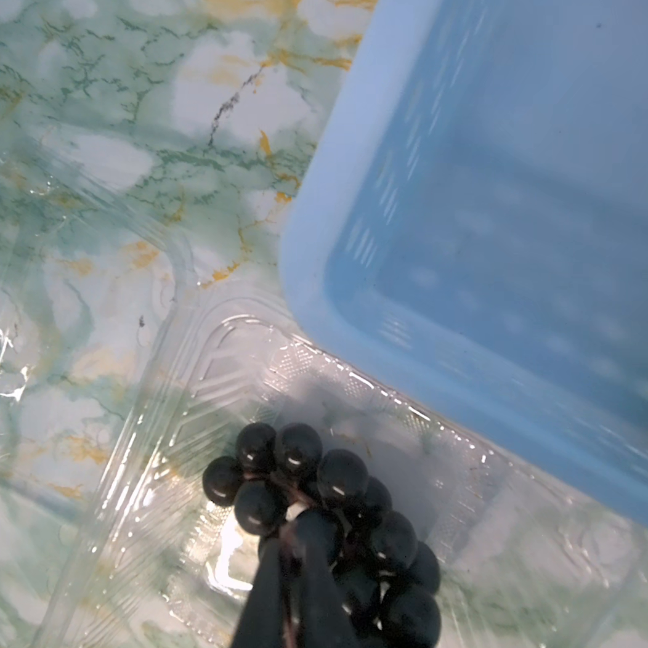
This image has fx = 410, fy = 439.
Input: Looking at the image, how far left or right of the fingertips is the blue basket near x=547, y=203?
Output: right by 0.09 m
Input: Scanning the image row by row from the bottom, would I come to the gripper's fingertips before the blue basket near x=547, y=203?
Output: yes
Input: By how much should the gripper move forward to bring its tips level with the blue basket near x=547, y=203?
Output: approx. 0.09 m
